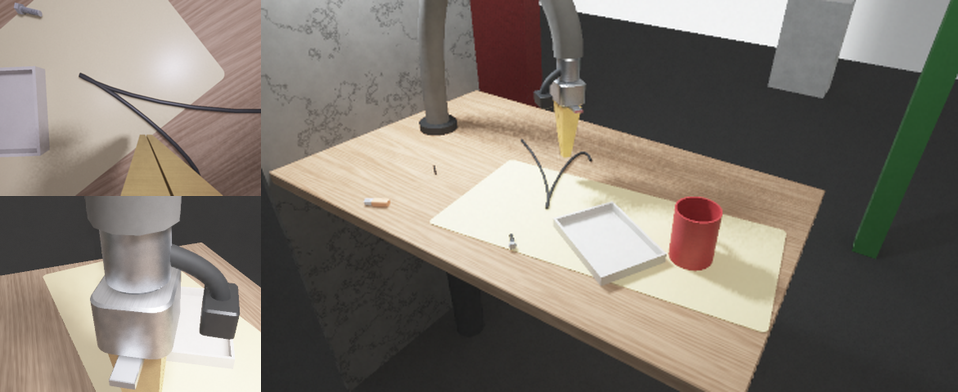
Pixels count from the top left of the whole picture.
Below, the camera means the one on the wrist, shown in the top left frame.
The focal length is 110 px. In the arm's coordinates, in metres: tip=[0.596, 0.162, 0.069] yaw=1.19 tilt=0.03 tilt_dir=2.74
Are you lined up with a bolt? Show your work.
Bolt: pixel (26, 10)
Spot straight below the gripper: (141, 127)
Offset right in the image ≈ -0.168 m
Offset up in the image ≈ 0.171 m
Image right, in the arm's axes = (cos(yaw), sin(yaw)) = (cos(1.19), sin(1.19)) = (0.372, 0.928)
Image up, in the arm's axes = (-sin(yaw), cos(yaw)) = (-0.928, 0.372)
Move = offset right * image right + offset up * image up = -0.168 * (0.372, 0.928) + 0.171 * (-0.928, 0.372) = (-0.221, -0.092) m
Goal = tip + move = (0.596, 0.162) + (-0.221, -0.092) = (0.375, 0.070) m
Length of the move = sqrt((-0.221)^2 + (-0.092)^2) = 0.239 m
Lined up (within 0.02 m)? 0.239 >= 0.02, so no
